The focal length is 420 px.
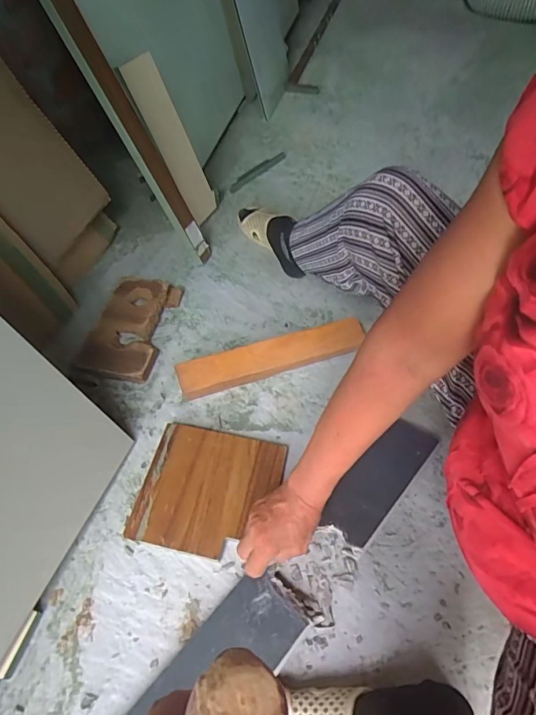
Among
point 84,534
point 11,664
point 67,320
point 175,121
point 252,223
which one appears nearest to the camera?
point 11,664

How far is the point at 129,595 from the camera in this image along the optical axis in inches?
20.61

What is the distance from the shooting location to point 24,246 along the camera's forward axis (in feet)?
2.367

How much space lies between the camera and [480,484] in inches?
12.34

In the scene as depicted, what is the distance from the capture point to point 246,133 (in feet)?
3.843

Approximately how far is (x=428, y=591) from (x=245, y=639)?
0.757 ft

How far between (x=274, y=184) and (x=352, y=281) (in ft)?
1.897

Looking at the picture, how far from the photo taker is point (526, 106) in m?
0.194

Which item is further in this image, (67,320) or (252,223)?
(252,223)

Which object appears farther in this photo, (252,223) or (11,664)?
(252,223)

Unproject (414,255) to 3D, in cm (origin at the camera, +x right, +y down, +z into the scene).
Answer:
(15.4, -10.8, 44.6)

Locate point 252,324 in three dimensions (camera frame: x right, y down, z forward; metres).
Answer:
(-0.029, -0.060, 0.779)

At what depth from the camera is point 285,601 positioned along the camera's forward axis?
490mm

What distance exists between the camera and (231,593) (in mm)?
508

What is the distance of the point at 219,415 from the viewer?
26.37 inches

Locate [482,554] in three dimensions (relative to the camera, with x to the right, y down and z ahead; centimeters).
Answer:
(15.1, 13.9, 29.8)

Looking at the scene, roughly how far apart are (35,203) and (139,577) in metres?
0.739

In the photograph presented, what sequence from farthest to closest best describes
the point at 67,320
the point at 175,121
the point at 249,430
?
the point at 175,121 → the point at 67,320 → the point at 249,430

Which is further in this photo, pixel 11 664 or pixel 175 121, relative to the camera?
pixel 175 121

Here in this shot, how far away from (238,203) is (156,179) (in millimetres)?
261

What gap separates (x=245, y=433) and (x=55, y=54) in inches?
29.27

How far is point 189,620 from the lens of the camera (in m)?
0.507

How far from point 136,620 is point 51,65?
36.85 inches
